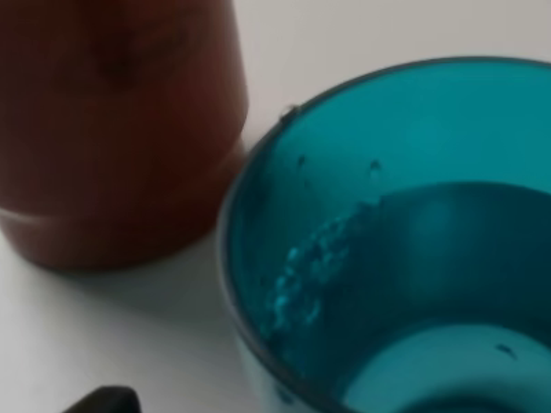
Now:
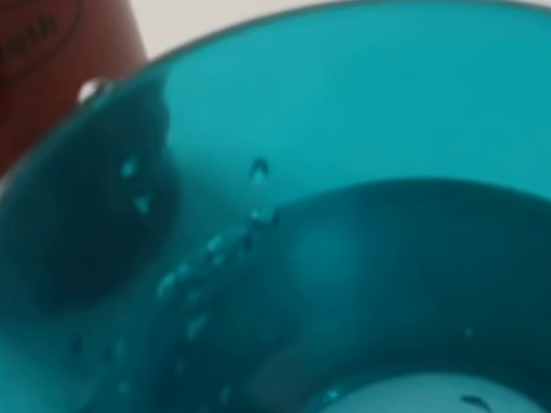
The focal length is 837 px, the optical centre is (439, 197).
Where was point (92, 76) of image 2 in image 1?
[209, 76]
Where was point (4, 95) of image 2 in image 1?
[145, 90]
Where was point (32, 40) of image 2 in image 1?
[171, 47]
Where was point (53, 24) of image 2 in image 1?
[187, 35]
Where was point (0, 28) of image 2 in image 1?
[150, 37]
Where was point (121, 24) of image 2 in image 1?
[231, 34]
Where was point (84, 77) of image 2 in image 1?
[203, 77]
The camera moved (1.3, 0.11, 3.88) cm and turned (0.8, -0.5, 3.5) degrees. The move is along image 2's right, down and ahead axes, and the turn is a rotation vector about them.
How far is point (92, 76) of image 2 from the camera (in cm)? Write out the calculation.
In image 1: (209, 76)
Lens distortion: small
Without the rotation = (209, 76) rotated by (-0.8, 0.5, -3.5) degrees = (211, 102)
Parallax in x = 211 - 92 = 119 px
Pixels from centre = 211 - 439 = -228 px
Depth = (focal length * move right - pixels from centre * move ahead) / parallax = (837 * 1.3 - (-228) * 3.88) / 119 = (1088.1 - (-884.64)) / 119 = 1972.74 / 119 = 16.6 cm
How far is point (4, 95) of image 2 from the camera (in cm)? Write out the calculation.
In image 1: (145, 90)
Lens distortion: too large to triangulate
Depth by eye ~ 15.8 cm
